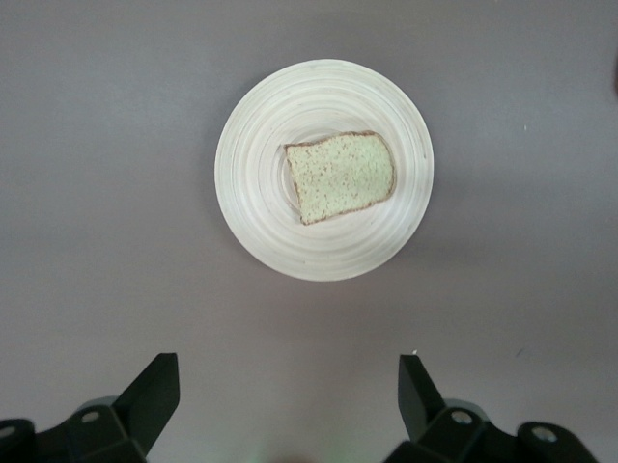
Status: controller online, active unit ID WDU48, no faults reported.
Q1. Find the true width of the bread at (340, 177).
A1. 5.6 inches

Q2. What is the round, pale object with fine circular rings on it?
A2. It is a white plate.

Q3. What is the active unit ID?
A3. WDU48

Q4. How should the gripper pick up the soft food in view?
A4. Grip it gently by its edges so it doesn't get squashed or torn.

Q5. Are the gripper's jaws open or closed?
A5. Open

